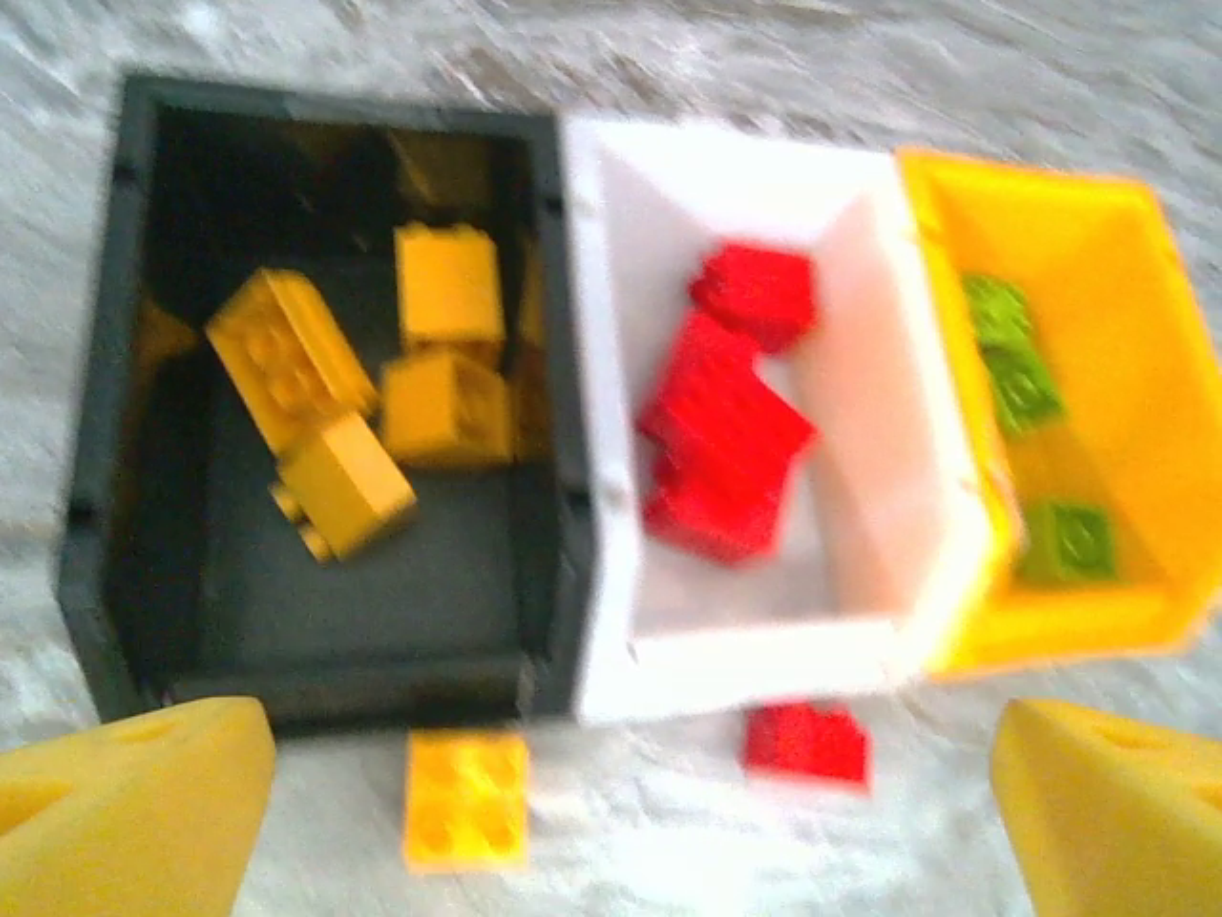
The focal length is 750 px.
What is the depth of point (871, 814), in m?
0.269
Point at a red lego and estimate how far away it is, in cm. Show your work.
Pixel: (795, 740)
Edge pixels: (747, 733), (868, 750)
Size in the image = sqrt((868 - 747)**2 + (750 - 733)**2) = 122 px
Real size ~ 4.0 cm
Depth = focal length * real size / size in the image = 750 * 4.0 / 122 = 24.6 cm
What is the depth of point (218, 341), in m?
0.242
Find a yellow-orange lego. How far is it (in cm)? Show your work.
Pixel: (287, 354)
Edge pixels: (236, 383), (337, 329)
Size in the image = sqrt((337 - 236)**2 + (383 - 329)**2) = 115 px
Real size ~ 3.8 cm
Depth = focal length * real size / size in the image = 750 * 3.8 / 115 = 24.8 cm
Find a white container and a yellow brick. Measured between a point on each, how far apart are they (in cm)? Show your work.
White container: pixel (892, 606), depth ~ 25.4 cm
Yellow brick: pixel (340, 488), depth ~ 22.6 cm
Difference in the image plane ~ 18.2 cm
Depth difference = 25.4 - 22.6 = 2.8 cm
Straight-line distance = sqrt(difference in the image plane**2 + depth difference**2) = sqrt(18.2**2 + 2.8**2) = 18.4 cm
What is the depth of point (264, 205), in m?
0.241
